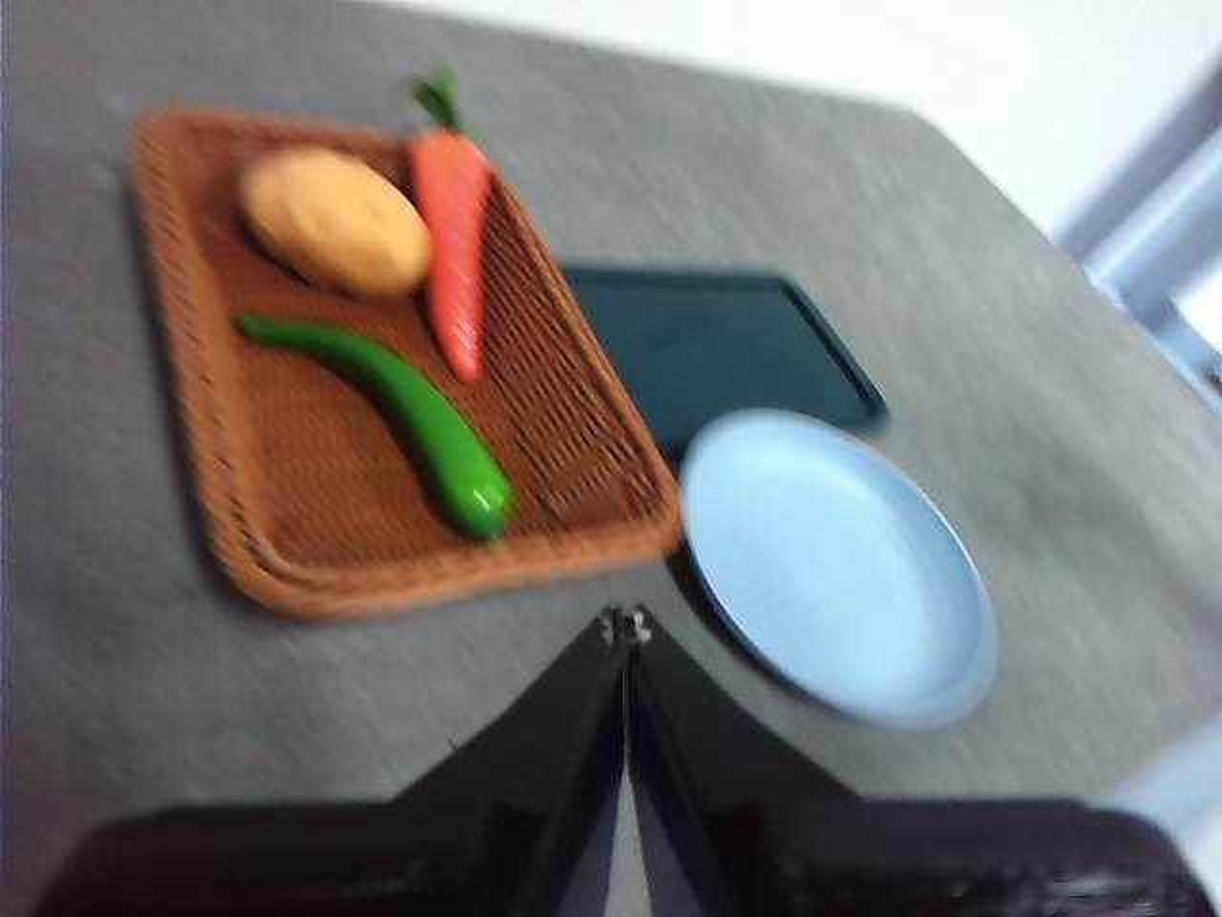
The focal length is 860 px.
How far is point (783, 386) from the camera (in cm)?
59.6
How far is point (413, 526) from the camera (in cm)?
39.0
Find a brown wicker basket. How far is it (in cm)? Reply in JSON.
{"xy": [210, 497], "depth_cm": 30.2}
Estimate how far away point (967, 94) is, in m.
1.124
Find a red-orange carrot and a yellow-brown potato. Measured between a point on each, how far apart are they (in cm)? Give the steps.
Red-orange carrot: pixel (453, 213), depth ≈ 46.1 cm
Yellow-brown potato: pixel (335, 216), depth ≈ 42.3 cm
Offset in the image plane ≈ 5.1 cm
Depth offset = 46.1 − 42.3 = 3.8 cm
Straight-line distance = √(offset in the image plane² + depth offset²) = √(5.1² + 3.8²) = 6.4 cm
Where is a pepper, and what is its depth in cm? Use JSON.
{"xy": [392, 407], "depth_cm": 40.3}
